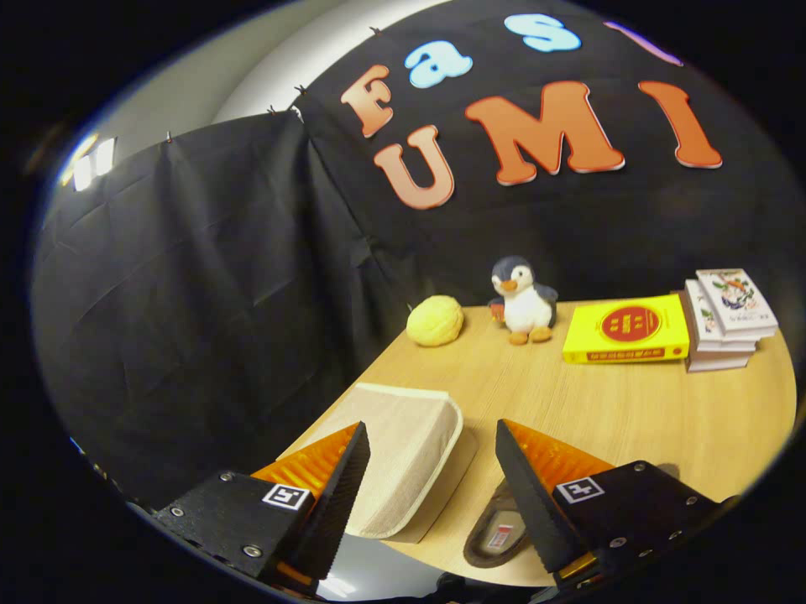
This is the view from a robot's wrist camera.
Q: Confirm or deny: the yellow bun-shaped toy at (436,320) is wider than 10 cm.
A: Yes.
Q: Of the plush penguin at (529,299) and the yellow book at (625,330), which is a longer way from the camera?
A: plush penguin
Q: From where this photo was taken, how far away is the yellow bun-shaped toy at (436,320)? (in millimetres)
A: 750
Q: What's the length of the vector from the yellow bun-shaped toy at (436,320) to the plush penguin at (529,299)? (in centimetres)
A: 26.0
